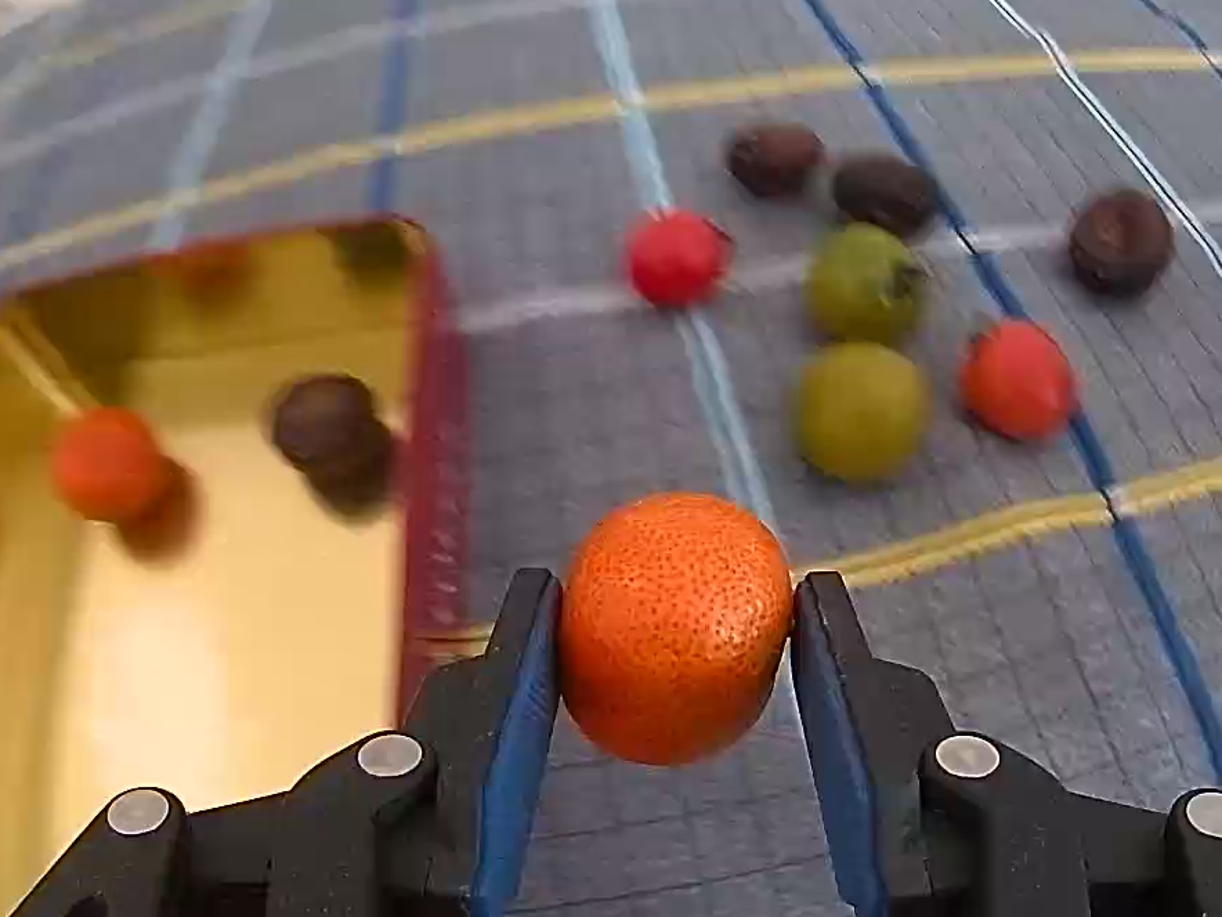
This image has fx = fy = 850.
<question>Let's figure out how wide the small orange fruit at pixel (680, 587) is. Measure in cm. Answer in a sentence.</question>
<answer>The estimated width of the small orange fruit at pixel (680, 587) is 2.9 centimeters.</answer>
<question>Camera-to-dark wrinkled fruit at pixel (888, 194) range? Measure in cm. Answer in a sentence.</question>
<answer>The estimated depth of the dark wrinkled fruit at pixel (888, 194) from the camera is 26.7 centimeters.</answer>
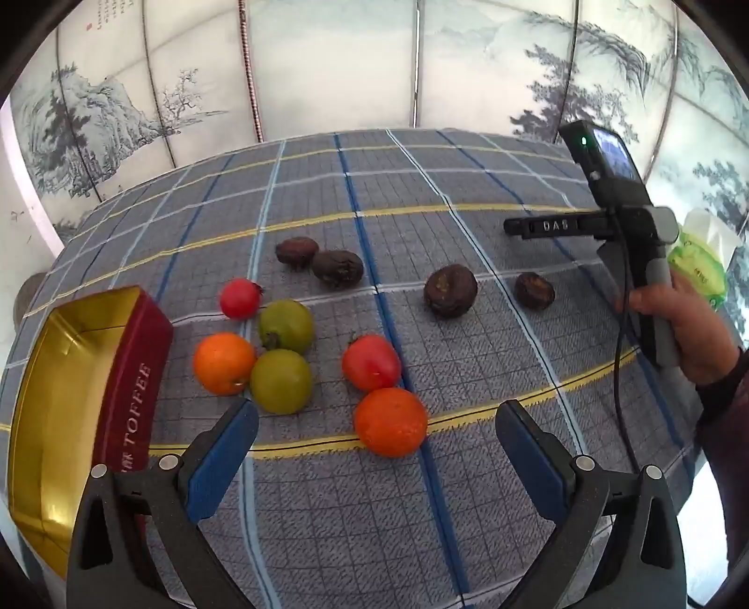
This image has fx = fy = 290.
<question>Let's figure out how wide the orange fruit at pixel (391, 417) is. Measure in cm. Answer in a sentence.</question>
<answer>The estimated width of the orange fruit at pixel (391, 417) is 3.8 centimeters.</answer>
<question>Camera-to-red fruit at pixel (370, 362) range? Measure in cm. Answer in a sentence.</question>
<answer>The estimated depth of the red fruit at pixel (370, 362) from the camera is 16.0 centimeters.</answer>
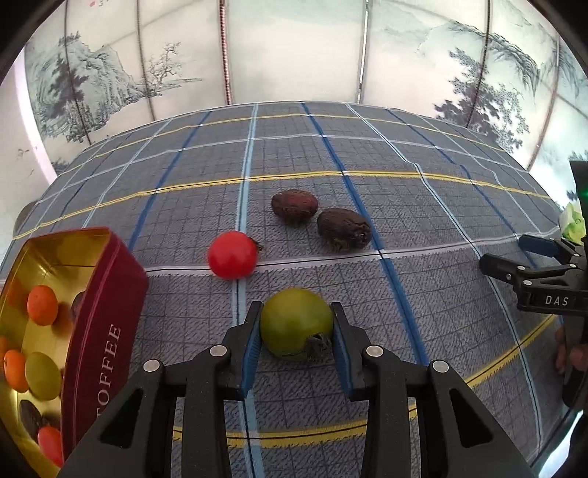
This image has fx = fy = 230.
<question>Let's figure out how wide the red tomato at pixel (233, 251) is. Measure in cm. Answer in a sentence.</question>
<answer>The estimated width of the red tomato at pixel (233, 251) is 3.0 centimeters.</answer>
<question>Camera-to-dark wrinkled fruit at pixel (346, 229) range? Measure in cm. Answer in a sentence.</question>
<answer>The estimated depth of the dark wrinkled fruit at pixel (346, 229) from the camera is 13.8 centimeters.</answer>
